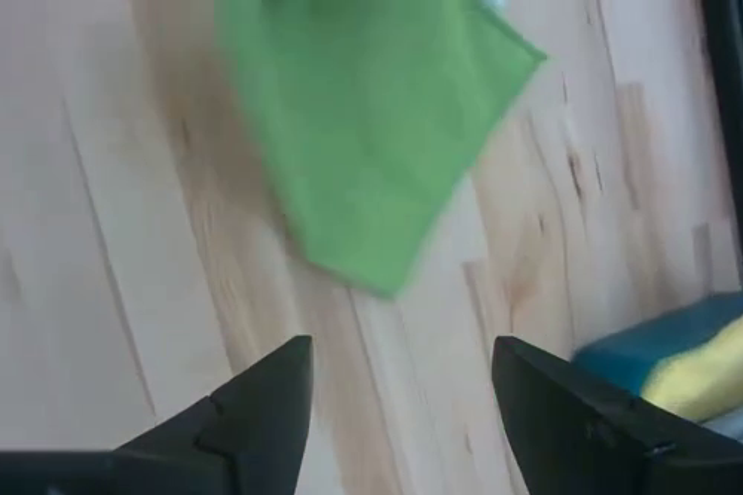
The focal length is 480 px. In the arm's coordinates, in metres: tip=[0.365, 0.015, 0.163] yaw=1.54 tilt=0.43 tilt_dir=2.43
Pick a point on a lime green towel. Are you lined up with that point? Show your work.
Lime green towel: at (378, 82)
Spot straight below the gripper: (292, 292)
Offset right in the image ≈ 0.053 m
Offset up in the image ≈ 0.127 m
Image right, in the arm's axes = (cos(yaw), sin(yaw)) = (cos(1.54), sin(1.54)) = (0.031, 1.000)
Image up, in the arm's axes = (-sin(yaw), cos(yaw)) = (-1.000, 0.031)
Move = offset right × image right + offset up × image up = 0.053 × (0.031, 1.000) + 0.127 × (-1.000, 0.031) = (-0.125, 0.057) m
New position = tip + move = (0.365, 0.015) + (-0.125, 0.057) = (0.240, 0.072) m
Length of the move = √((-0.125)² + 0.057²) = 0.137 m
Lined up (within 0.02 m)? 0.137 ≥ 0.02, so no
